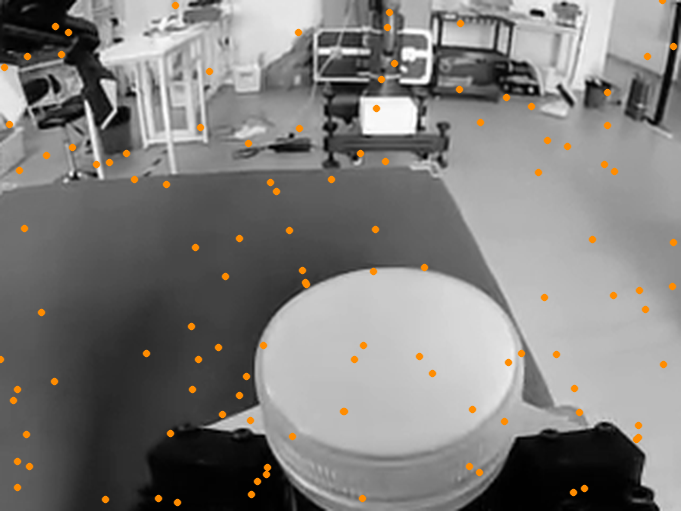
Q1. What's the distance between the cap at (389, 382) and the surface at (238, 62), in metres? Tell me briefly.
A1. That's roughly 4.09 m.

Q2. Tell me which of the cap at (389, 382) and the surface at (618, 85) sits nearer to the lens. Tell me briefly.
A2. The cap at (389, 382), it seems.

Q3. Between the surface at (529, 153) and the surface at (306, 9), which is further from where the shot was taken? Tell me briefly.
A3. The surface at (306, 9) is the farther one.

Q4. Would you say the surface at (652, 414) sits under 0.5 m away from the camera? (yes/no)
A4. No.

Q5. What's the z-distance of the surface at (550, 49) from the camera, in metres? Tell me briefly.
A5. That's 3.72 m.

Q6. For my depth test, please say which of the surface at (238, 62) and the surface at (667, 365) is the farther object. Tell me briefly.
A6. The surface at (238, 62) sits farther back.

